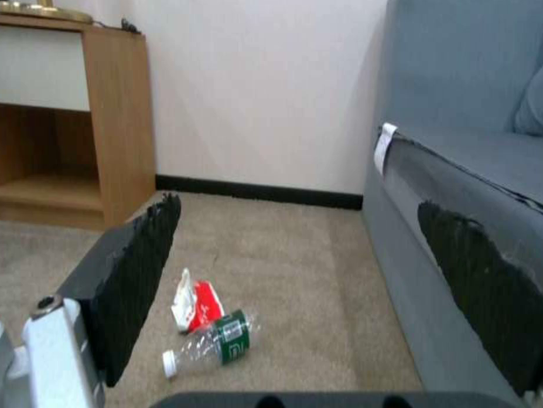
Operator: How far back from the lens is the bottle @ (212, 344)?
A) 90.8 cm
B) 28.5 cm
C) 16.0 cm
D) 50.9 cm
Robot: D)
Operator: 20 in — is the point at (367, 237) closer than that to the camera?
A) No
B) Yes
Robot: A)
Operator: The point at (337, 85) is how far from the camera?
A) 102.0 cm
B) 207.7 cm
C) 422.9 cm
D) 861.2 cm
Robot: A)
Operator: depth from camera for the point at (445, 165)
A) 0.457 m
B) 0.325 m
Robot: A)
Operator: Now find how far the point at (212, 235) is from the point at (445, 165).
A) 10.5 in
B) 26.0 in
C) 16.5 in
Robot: B)
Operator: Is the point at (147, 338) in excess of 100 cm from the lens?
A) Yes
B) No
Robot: B)
